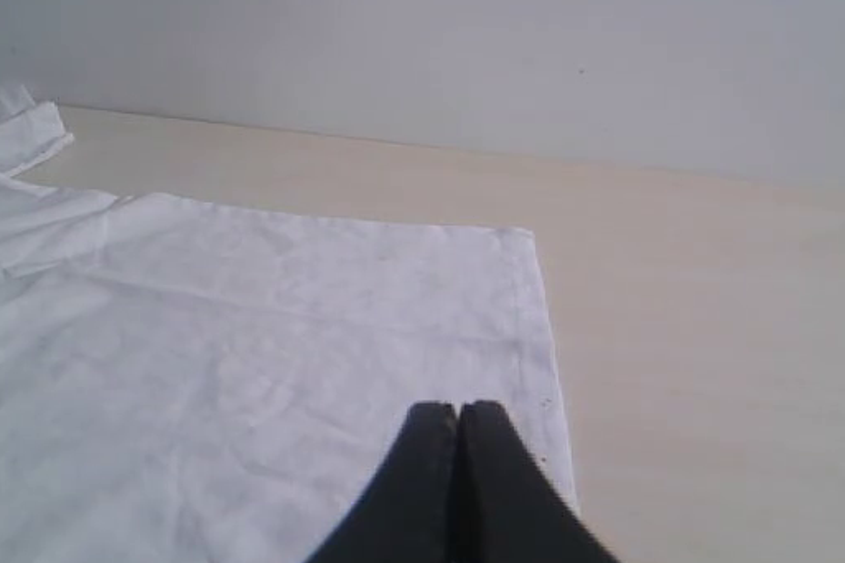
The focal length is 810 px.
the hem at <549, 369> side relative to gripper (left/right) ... Right
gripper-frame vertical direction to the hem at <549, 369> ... Down
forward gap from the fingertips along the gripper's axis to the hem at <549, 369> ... 287 mm
